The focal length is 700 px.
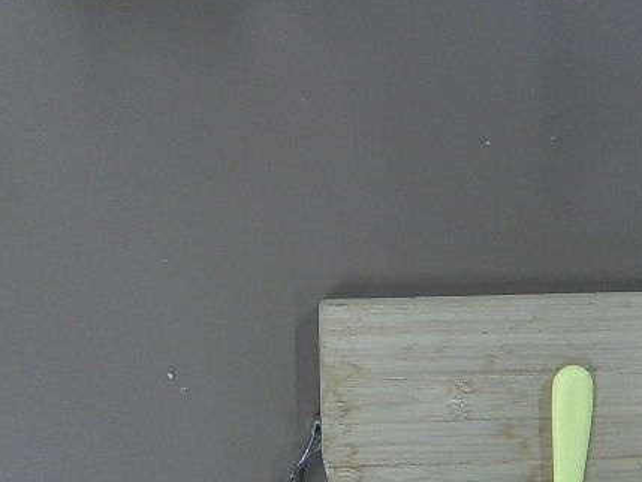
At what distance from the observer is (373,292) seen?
371mm

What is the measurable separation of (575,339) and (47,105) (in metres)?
0.298

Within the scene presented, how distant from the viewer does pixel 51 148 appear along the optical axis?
1.190 feet

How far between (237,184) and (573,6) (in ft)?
0.675

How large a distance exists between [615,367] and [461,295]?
0.290 ft

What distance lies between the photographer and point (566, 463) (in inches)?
13.87

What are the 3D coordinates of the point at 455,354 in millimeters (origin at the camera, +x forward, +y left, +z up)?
(356, -70, -58)

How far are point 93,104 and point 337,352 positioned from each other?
17.9 centimetres

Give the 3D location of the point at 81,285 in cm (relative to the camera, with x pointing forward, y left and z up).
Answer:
(36.4, 12.3, -2.3)

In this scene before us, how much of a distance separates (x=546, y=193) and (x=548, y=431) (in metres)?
0.126

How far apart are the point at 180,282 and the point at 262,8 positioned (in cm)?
14.9

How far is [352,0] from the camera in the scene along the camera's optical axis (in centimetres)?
36.8

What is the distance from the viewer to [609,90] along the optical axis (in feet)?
1.231

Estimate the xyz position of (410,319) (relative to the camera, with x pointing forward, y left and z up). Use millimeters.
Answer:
(355, -46, -40)

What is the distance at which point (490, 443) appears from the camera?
1.171 feet

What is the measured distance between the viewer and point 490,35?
37.2 cm

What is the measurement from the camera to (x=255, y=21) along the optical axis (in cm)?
36.6

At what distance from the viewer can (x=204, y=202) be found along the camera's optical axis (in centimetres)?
36.6
